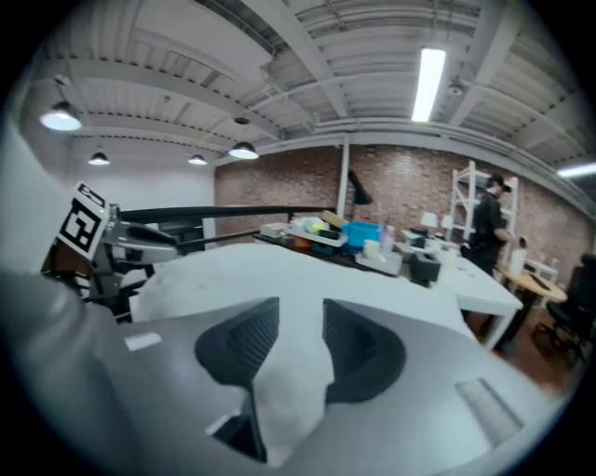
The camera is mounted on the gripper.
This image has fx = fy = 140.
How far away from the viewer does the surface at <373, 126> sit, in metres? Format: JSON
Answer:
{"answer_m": 1.981}
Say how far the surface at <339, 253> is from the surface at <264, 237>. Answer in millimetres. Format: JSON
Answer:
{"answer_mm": 585}
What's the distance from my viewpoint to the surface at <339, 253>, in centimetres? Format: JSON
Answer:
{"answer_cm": 85.5}
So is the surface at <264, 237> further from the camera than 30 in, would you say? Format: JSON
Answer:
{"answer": true}
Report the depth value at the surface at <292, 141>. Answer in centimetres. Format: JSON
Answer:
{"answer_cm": 312.4}
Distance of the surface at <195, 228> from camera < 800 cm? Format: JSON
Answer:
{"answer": true}
